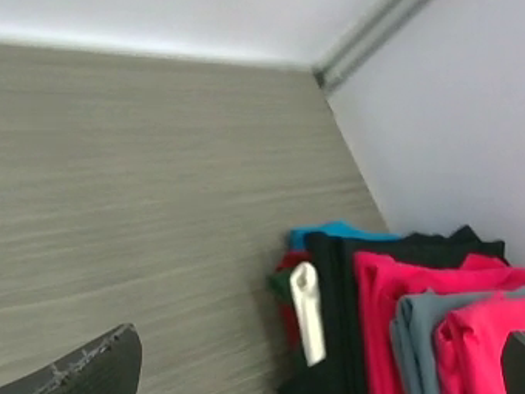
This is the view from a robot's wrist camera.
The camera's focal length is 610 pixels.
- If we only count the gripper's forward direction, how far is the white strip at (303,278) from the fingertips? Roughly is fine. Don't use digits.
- one hundred ninety-nine millimetres
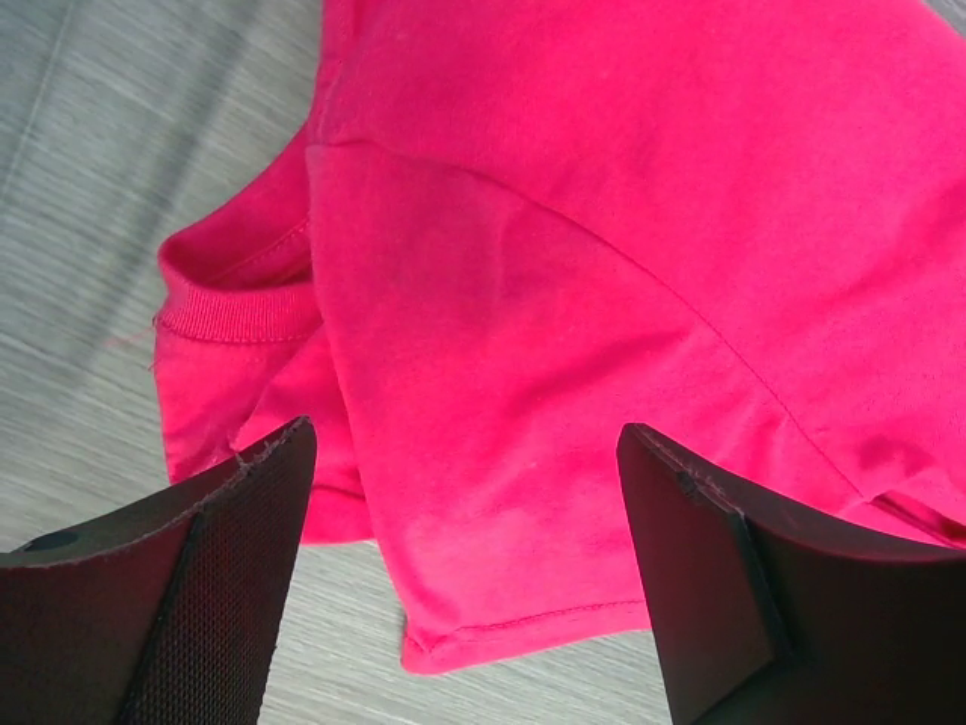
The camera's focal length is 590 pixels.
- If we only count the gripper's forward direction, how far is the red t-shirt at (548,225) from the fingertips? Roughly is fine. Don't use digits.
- sixty millimetres
